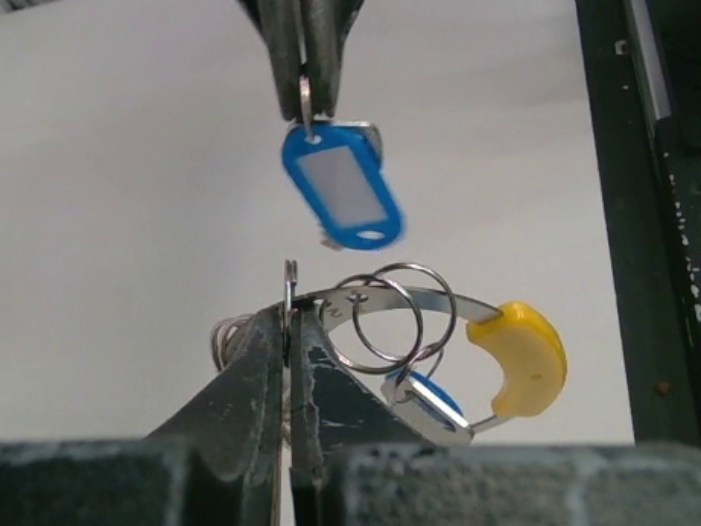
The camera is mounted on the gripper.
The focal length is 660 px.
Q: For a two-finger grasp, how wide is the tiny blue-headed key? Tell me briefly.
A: Close to 2.1 cm.
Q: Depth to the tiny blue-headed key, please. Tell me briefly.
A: Maybe 15.5 cm.
